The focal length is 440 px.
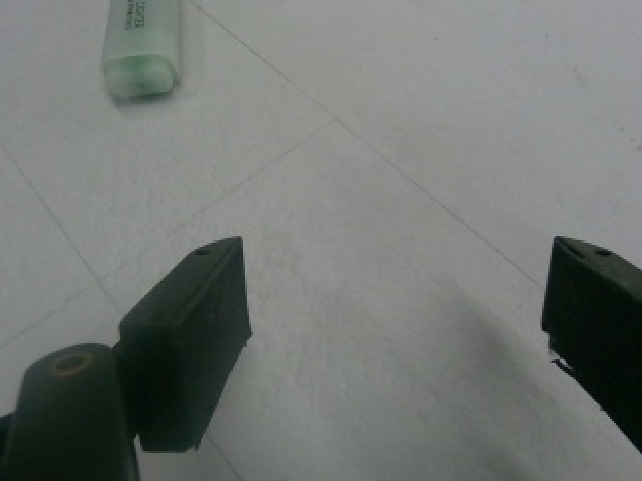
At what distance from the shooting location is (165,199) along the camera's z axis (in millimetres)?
145

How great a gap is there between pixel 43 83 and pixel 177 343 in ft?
0.504

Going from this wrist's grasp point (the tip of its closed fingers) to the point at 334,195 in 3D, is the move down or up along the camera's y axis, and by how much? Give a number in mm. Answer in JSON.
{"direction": "up", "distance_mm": 21}

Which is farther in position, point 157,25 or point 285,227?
point 157,25

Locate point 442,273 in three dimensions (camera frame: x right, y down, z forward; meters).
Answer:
(0.037, 0.010, 0.128)

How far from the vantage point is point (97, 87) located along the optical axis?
17.0 centimetres

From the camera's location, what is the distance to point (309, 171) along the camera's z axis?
147 millimetres

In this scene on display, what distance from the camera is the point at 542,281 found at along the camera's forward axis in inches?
4.94

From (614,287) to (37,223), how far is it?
0.157m

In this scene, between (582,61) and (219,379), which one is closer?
(219,379)

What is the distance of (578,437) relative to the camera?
0.346 ft

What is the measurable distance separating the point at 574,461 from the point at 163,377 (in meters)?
0.100

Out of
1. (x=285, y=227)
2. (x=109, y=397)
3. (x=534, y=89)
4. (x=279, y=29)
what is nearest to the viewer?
(x=109, y=397)

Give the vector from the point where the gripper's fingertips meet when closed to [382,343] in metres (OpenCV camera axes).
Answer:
(-0.001, 0.022, 0.008)

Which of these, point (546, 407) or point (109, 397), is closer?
point (109, 397)

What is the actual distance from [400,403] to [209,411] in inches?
2.12

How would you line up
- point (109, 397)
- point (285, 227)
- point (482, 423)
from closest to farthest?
point (109, 397) < point (482, 423) < point (285, 227)

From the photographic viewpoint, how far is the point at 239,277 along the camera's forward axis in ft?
0.307

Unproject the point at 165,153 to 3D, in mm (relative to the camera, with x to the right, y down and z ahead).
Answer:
(-53, -30, 154)

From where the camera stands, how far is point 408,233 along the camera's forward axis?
0.135 m

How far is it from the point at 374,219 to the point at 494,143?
2.12 inches

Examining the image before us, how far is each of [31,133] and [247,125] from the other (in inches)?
2.98

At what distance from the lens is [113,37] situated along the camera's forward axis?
0.161 meters

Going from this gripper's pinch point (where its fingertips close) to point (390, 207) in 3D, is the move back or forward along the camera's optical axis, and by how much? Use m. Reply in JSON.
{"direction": "forward", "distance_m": 0.028}

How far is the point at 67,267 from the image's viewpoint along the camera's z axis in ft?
0.445

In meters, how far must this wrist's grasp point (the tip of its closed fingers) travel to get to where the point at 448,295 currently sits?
0.026

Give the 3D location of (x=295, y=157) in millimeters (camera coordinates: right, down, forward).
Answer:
(-8, -29, 151)
